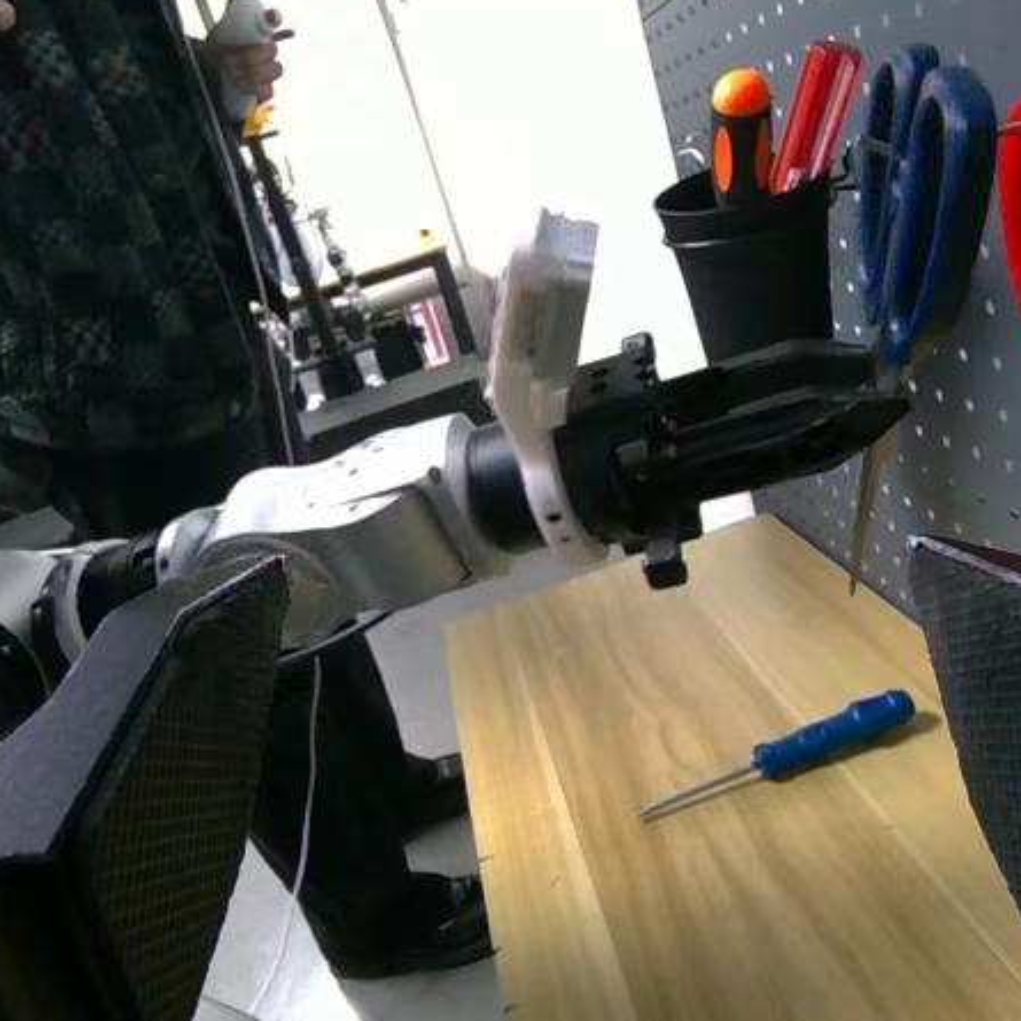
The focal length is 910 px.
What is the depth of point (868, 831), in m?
0.410
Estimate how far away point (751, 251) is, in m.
0.407
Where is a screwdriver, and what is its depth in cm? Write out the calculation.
Pixel: (875, 716)
Edge pixels: (643, 819), (911, 700)
Apparent span = √((911 - 643)² + (819 - 700)²) = 293 px
Physical span ≈ 15.0 cm
Distance from the camera = focal length × physical span / apparent span = 910 × 15.0 / 293 = 46.6 cm
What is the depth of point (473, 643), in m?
0.718
